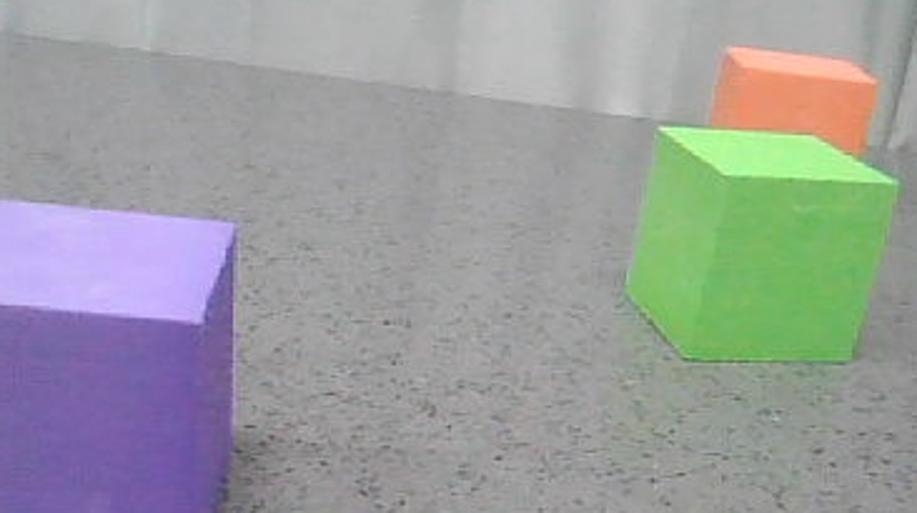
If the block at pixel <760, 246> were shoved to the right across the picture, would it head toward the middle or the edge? The edge.
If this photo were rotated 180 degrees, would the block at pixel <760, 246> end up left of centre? Yes.
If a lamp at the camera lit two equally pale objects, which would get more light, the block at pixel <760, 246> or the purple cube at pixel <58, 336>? The purple cube.
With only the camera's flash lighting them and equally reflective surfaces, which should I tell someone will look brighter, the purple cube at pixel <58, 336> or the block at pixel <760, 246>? The purple cube.
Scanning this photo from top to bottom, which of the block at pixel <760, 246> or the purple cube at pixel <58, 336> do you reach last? The purple cube.
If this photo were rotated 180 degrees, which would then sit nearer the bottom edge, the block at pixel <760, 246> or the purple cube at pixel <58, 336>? The block.
